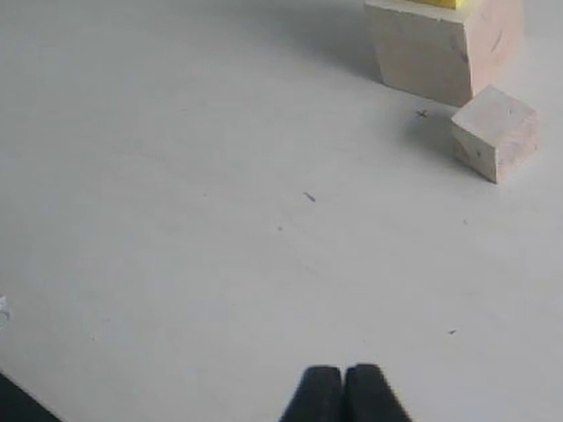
[request] A crop window starts centred on the image; to bring it closer to the small wooden cube located at (495, 126), should it slide right or left?
[reply] right
[request] Is the small wooden cube located at (495, 126) most distant from the left or right edge of the photo?
[reply] left
